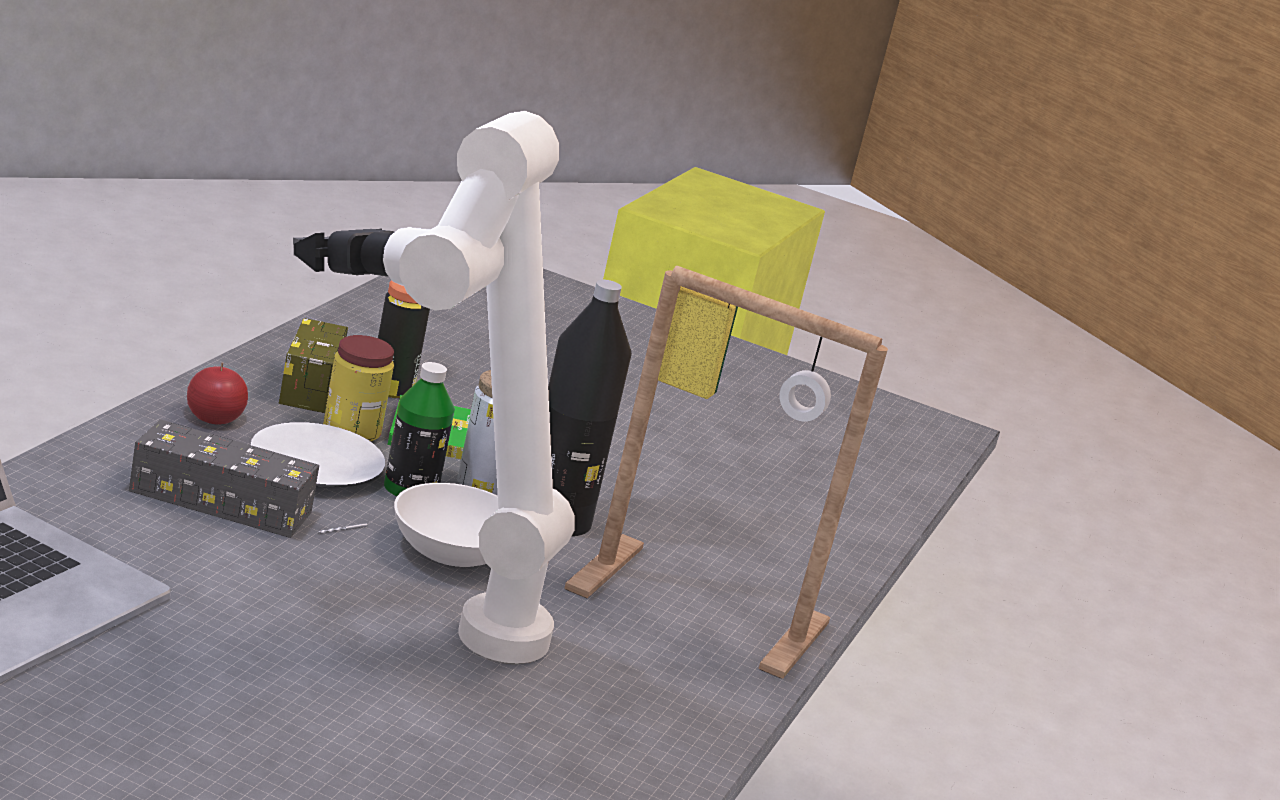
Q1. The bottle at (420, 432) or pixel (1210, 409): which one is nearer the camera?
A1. bottle at (420, 432)

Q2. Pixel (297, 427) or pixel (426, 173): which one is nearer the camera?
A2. pixel (297, 427)

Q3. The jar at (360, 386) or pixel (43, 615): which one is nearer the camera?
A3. pixel (43, 615)

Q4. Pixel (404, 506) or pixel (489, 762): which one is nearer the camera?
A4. pixel (489, 762)

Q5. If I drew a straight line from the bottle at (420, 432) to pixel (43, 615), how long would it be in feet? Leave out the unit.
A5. 1.8

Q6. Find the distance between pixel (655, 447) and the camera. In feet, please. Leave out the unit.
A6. 9.3

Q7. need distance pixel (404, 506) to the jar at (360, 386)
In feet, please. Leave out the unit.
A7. 0.7

